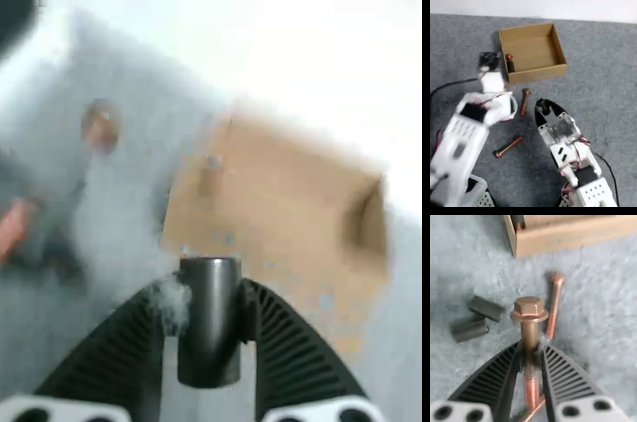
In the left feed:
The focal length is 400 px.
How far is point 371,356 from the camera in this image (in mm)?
269

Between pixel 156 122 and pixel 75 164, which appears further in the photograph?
pixel 156 122

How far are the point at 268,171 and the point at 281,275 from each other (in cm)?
15.2

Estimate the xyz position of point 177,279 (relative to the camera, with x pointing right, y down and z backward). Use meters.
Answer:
(-0.010, 0.020, -0.118)

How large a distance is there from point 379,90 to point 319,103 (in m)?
0.062

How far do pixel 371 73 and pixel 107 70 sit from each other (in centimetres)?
31.7

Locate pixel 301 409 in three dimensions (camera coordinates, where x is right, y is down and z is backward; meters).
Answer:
(0.017, 0.037, -0.074)

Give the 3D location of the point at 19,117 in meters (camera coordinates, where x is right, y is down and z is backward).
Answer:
(-0.176, -0.086, -0.378)

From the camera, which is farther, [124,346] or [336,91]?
[336,91]

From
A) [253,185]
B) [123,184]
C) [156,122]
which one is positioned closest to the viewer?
[123,184]

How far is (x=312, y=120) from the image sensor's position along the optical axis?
0.438 metres

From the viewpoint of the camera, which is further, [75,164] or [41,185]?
[75,164]

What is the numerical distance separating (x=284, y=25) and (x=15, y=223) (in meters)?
0.319

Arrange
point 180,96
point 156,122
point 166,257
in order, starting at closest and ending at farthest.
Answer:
point 166,257
point 156,122
point 180,96

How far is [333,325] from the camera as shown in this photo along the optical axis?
0.920 feet

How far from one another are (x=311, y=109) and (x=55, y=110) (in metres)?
0.267

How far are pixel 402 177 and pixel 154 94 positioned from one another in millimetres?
305

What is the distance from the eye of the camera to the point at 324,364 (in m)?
0.088

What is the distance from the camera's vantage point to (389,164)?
0.416 meters

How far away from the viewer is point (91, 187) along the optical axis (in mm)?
329

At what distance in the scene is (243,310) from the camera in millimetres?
116

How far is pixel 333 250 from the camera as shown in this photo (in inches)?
13.63

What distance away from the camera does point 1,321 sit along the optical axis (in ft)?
0.734
